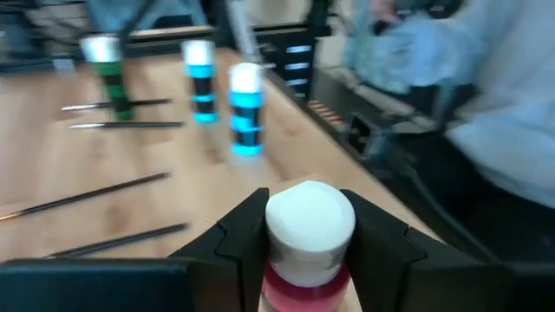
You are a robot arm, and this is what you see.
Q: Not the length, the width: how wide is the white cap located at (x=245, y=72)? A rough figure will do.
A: 33 millimetres
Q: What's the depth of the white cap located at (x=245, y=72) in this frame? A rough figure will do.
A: 268 millimetres
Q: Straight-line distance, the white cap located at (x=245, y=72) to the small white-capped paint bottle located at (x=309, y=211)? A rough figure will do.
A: 212 millimetres
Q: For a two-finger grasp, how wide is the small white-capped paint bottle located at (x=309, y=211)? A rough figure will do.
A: 24 millimetres
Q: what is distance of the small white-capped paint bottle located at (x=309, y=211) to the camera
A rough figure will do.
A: 85 millimetres
